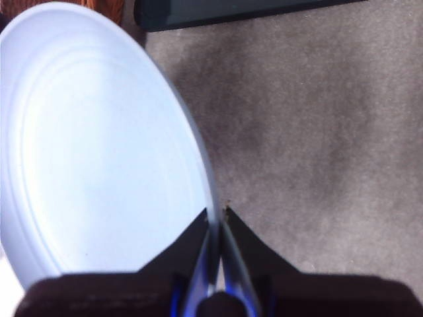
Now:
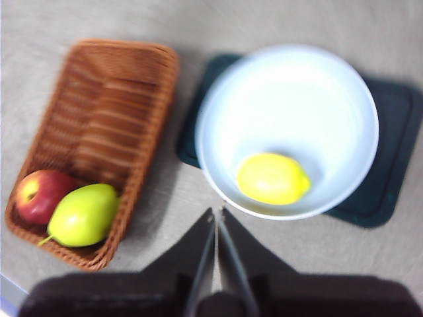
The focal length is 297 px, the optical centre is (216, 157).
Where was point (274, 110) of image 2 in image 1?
out of view
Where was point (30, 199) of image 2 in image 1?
out of view
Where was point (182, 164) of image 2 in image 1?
[149, 36]
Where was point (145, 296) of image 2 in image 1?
on the gripper
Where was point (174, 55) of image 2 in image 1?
out of view
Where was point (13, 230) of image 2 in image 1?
out of view
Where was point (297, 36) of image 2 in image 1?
out of view
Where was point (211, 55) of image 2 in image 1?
out of view
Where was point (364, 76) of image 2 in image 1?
out of view
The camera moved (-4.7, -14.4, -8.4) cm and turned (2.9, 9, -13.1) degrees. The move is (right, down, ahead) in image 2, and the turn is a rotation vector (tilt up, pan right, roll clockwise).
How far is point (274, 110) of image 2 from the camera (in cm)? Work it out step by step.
In image 1: out of view, so can't triangulate
Depth ~ 36.5 cm
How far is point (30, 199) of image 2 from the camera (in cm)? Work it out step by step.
In image 1: out of view, so can't triangulate
Depth ~ 37.7 cm
